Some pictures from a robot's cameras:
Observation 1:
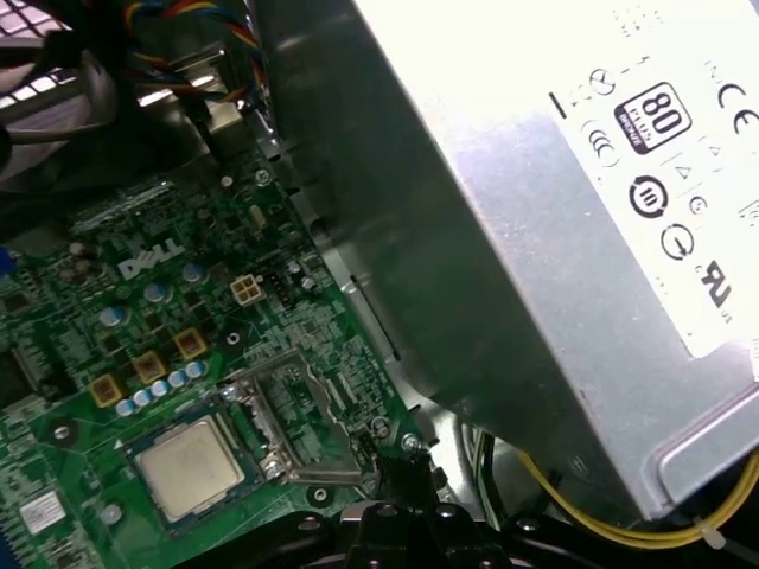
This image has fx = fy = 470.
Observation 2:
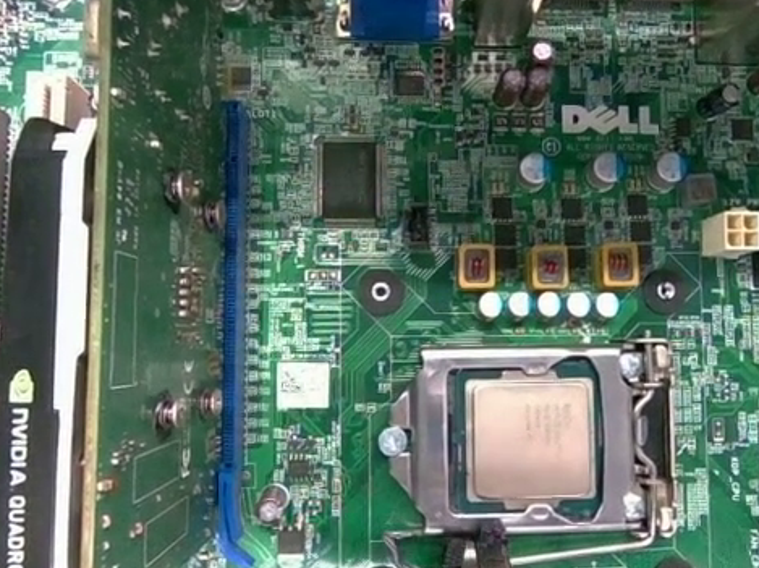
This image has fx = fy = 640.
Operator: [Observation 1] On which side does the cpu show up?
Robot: left
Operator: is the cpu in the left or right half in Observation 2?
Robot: right
